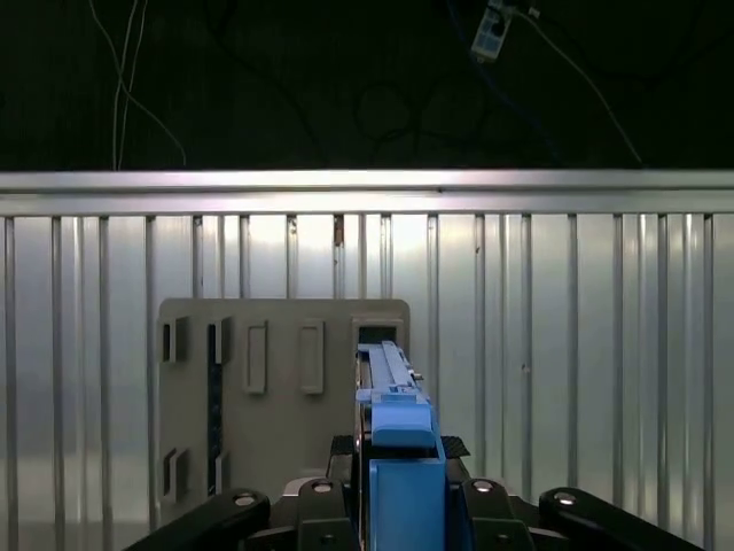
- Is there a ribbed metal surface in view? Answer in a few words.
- Yes, there is.
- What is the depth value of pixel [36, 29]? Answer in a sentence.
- The range from the camera to pixel [36, 29] is 1.22 m.
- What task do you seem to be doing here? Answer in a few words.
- Fitting a held part into a panel
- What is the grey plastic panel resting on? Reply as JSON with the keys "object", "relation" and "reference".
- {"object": "grey plastic panel", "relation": "on", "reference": "ribbed metal surface"}
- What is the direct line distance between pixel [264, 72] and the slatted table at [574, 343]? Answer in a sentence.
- The 3D distance between pixel [264, 72] and the slatted table at [574, 343] comes to 1.13 m.
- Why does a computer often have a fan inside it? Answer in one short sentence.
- The fan moves air over hot parts to keep them from overheating.
